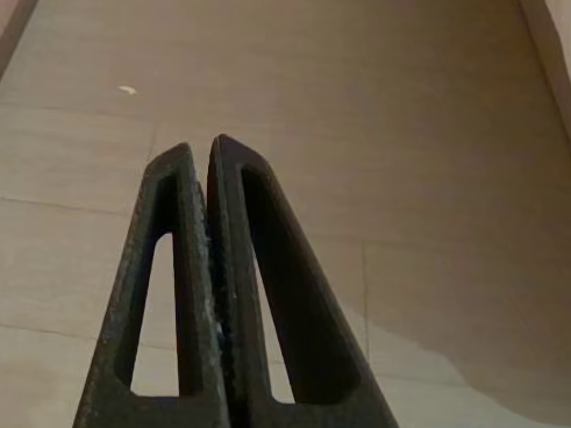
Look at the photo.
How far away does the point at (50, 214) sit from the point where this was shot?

About 0.984 m

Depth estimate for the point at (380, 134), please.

About 1.179 m

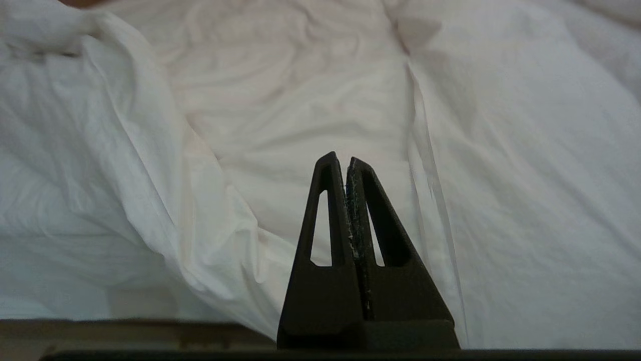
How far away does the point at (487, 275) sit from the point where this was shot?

About 0.369 m

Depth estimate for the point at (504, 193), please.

About 0.383 m

